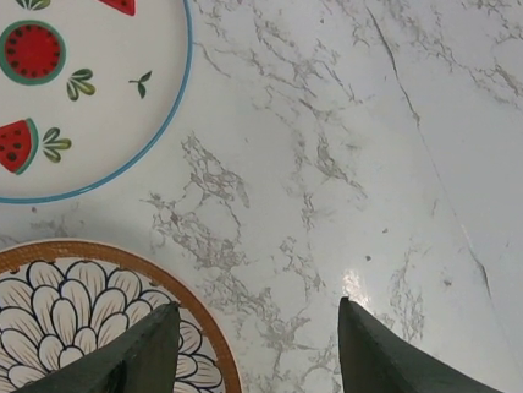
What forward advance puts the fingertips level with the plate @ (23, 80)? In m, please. 0.195 meters
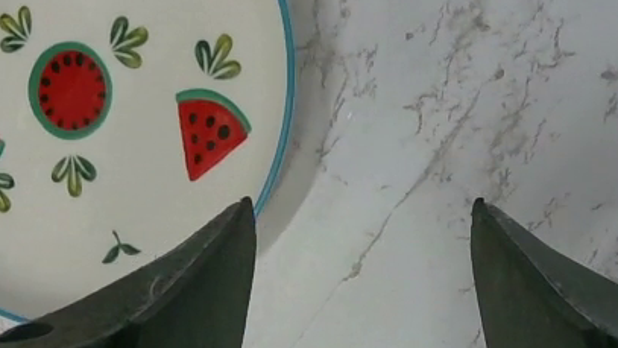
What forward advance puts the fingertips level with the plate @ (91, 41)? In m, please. 0.118 meters
